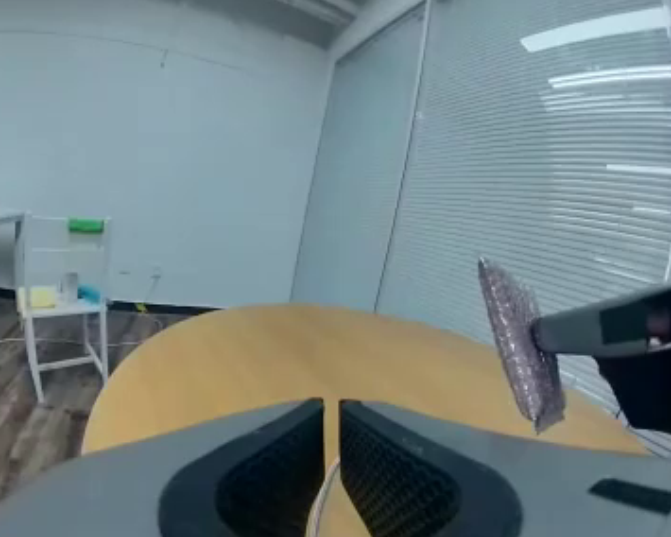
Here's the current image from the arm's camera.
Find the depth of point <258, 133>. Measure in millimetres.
About 2109 mm.

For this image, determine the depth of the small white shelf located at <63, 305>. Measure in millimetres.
About 980 mm.

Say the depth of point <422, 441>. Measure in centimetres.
About 7.4 cm.

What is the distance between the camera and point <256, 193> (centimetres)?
About 218.7 cm.

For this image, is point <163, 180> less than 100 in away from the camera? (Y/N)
Y.

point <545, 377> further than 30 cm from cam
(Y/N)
N.

